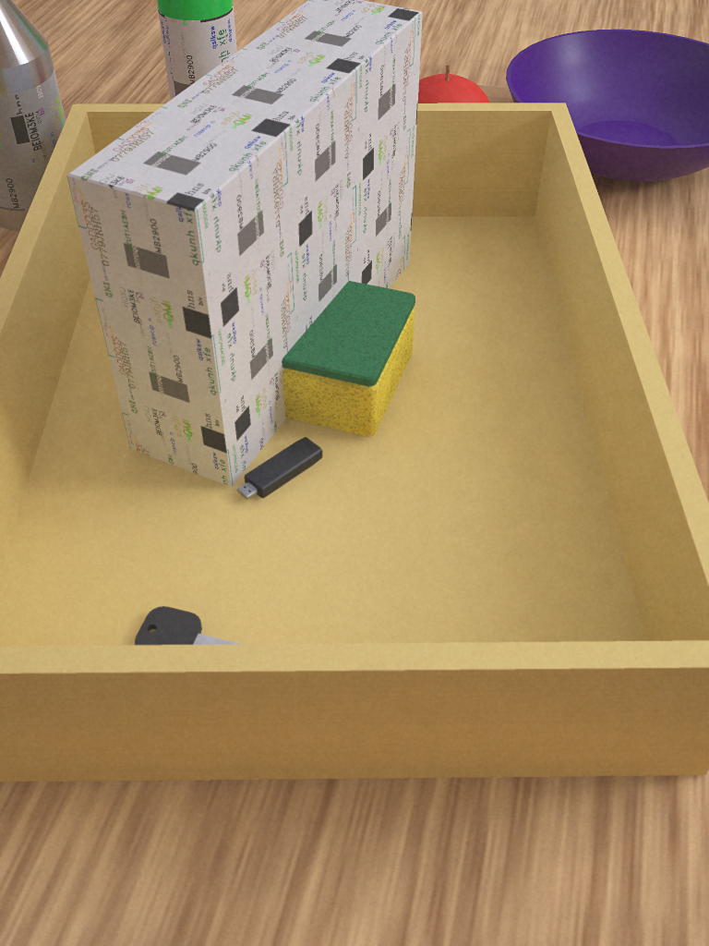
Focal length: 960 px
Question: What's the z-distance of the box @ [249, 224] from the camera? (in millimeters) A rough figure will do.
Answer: about 396mm

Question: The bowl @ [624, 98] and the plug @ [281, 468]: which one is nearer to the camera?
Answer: the plug

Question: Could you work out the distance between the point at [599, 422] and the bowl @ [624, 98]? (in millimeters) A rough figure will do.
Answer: about 375mm

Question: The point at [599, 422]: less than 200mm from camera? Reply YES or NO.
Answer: NO

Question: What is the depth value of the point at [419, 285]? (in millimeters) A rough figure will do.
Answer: about 579mm

